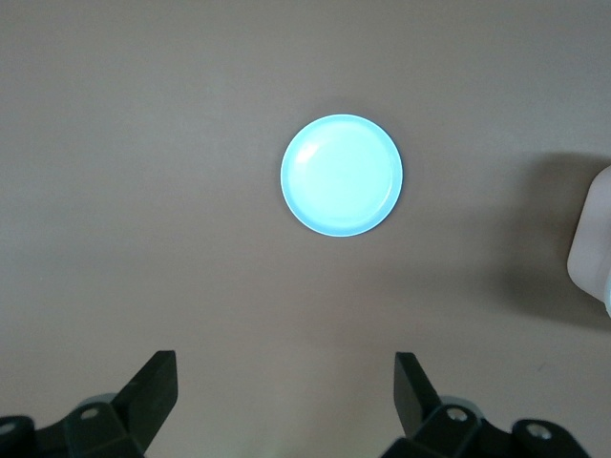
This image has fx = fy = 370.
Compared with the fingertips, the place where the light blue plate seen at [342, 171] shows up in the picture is higher.
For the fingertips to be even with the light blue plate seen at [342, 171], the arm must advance 42.3 cm.
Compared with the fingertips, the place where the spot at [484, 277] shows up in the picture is higher.
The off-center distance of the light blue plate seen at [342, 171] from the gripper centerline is 6.2 cm right.
